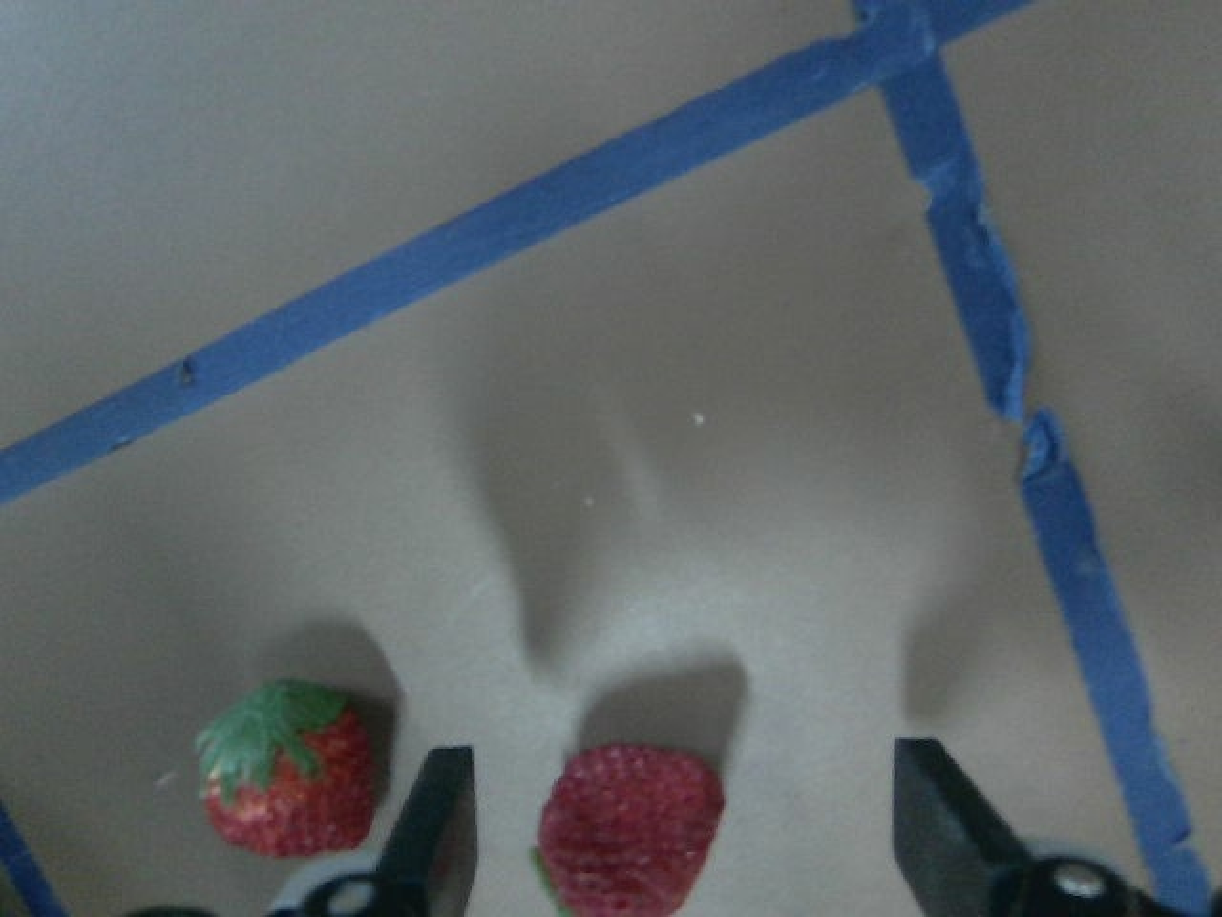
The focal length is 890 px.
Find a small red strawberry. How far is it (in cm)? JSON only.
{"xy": [287, 763], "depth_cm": 15.9}
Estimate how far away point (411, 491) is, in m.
0.168
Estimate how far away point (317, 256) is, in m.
0.160
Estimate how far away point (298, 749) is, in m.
0.160
